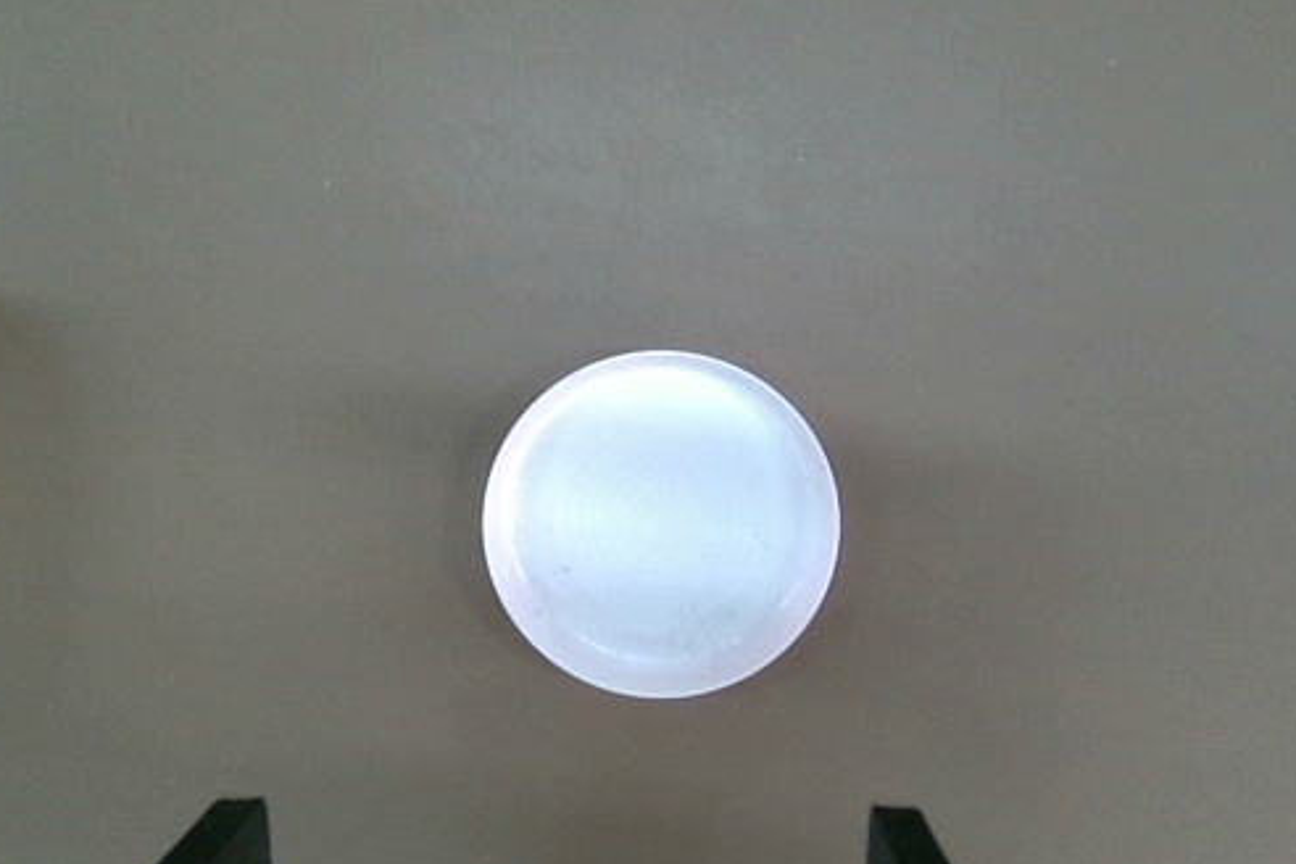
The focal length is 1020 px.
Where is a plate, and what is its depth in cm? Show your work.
Location: (665, 520)
Edges: (483, 524), (838, 524)
Apparent span = 838 - 483 = 355 px
Physical span ~ 18.5 cm
Depth = focal length * physical span / apparent span = 1020 * 18.5 / 355 = 53.2 cm
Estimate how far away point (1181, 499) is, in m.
0.540
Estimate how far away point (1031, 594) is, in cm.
55.1
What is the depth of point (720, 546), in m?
0.544
